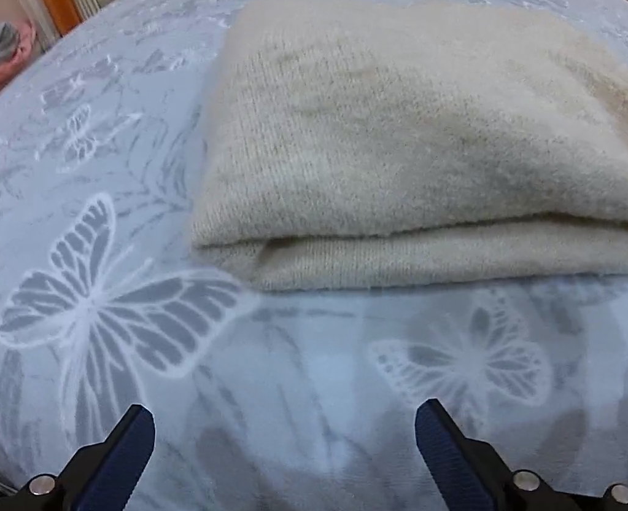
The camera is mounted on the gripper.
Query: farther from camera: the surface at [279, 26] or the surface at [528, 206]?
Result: surface at [279, 26]
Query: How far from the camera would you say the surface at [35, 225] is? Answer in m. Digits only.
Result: 0.219
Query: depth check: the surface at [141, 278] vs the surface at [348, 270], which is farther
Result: surface at [141, 278]
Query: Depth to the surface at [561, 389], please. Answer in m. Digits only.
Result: 0.122
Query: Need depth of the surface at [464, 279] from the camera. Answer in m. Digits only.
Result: 0.148
